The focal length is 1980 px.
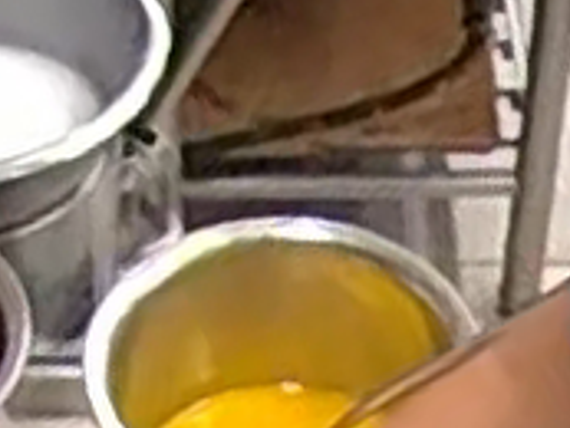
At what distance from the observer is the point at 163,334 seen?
24.16 inches

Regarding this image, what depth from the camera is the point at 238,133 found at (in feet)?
4.968

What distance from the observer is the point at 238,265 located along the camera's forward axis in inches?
24.23

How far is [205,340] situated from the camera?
62.4cm

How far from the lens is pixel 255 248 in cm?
61.5

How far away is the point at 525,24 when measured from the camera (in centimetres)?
157.1

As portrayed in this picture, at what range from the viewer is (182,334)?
618 millimetres

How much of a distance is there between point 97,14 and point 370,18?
0.744 m

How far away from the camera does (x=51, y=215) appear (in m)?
0.730

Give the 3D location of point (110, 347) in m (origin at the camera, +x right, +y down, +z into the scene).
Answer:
(-0.051, 0.039, 0.583)

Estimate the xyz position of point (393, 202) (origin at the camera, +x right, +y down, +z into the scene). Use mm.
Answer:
(89, -9, 1654)

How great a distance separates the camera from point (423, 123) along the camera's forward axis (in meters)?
1.610

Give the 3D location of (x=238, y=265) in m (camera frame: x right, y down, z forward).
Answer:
(-0.014, 0.016, 0.615)
